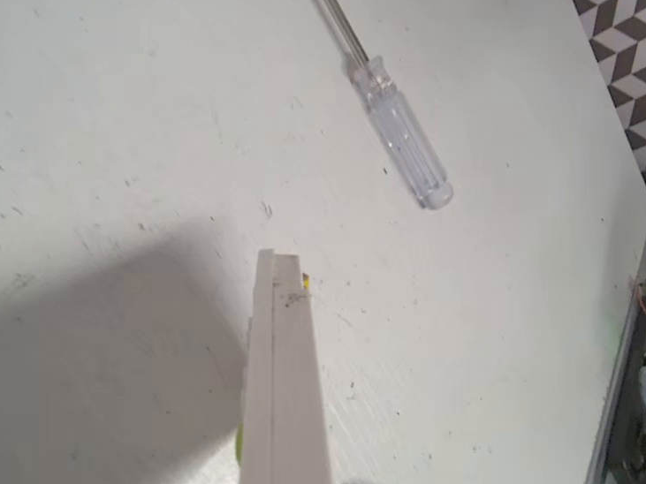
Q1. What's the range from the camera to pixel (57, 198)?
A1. 164 millimeters

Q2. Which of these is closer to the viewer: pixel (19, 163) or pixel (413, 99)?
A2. pixel (19, 163)

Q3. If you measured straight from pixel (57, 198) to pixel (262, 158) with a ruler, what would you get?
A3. 88 millimeters

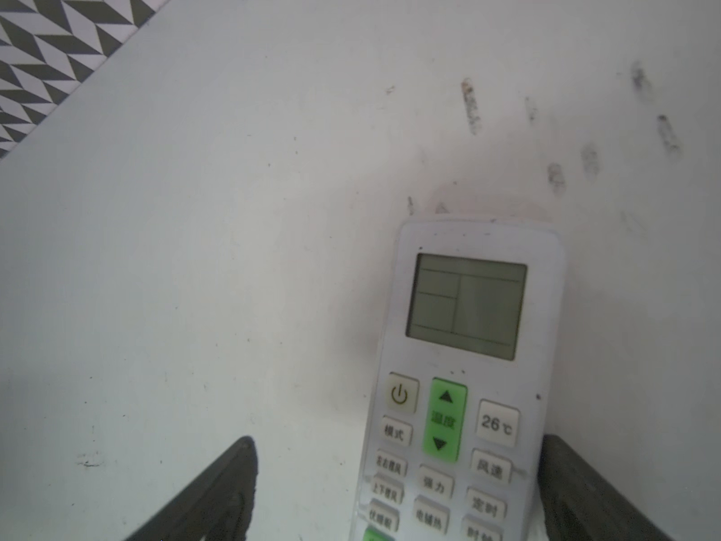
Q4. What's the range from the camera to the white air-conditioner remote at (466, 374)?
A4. 81 millimeters

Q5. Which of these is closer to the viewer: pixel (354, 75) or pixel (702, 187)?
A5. pixel (702, 187)

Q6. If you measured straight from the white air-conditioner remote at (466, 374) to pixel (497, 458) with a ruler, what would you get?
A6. 21 millimeters

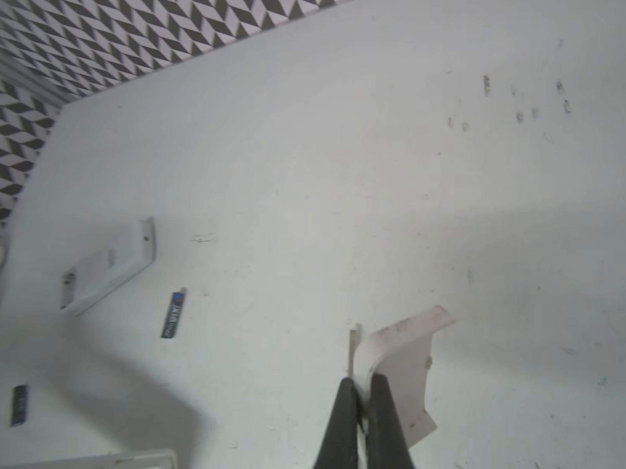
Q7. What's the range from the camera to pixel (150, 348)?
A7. 289 millimeters

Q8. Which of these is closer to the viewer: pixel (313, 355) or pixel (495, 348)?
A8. pixel (495, 348)

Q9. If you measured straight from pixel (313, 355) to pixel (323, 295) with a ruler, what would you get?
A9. 44 millimeters

